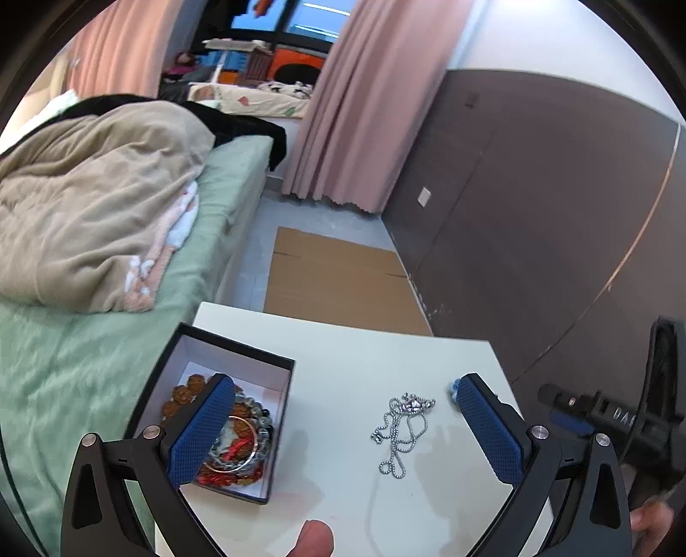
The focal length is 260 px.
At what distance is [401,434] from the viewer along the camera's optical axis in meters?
0.251

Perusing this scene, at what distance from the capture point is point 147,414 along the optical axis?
0.464 ft

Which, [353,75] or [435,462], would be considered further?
[353,75]

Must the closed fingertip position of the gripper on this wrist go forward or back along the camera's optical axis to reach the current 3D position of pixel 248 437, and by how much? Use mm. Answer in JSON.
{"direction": "forward", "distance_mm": 47}

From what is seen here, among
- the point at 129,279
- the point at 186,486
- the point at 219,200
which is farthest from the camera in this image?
the point at 219,200

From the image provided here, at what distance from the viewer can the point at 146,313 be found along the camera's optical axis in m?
0.245

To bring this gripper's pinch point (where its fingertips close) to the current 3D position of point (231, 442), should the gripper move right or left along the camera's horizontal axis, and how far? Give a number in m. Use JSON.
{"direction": "left", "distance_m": 0.090}

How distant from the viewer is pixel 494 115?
0.797 meters

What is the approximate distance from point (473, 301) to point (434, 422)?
2.413ft

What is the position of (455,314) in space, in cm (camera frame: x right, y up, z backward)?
(43.9, -6.6, -98.4)

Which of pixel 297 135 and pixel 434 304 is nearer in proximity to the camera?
pixel 434 304

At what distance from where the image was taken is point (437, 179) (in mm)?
1211

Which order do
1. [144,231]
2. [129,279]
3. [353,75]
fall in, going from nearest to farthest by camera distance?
[129,279] < [144,231] < [353,75]

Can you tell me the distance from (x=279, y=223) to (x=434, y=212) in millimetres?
805

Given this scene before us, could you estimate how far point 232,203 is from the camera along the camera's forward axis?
51.6 centimetres

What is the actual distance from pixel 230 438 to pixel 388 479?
15.1cm

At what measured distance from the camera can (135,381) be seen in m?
0.189

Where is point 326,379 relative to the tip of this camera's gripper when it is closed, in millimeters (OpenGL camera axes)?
(-19, -53, -144)

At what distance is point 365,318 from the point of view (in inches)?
40.81

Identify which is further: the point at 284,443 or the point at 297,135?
the point at 297,135

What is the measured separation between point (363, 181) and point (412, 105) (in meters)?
0.595

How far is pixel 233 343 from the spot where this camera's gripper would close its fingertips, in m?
0.114

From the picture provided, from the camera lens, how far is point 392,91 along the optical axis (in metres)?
1.161

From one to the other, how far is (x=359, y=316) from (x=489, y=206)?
675mm

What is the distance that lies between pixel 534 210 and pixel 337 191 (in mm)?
1213

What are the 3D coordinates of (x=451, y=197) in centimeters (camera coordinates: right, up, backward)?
(49.1, 46.3, -108.7)

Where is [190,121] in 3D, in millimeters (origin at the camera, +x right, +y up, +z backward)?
(-373, 425, -450)
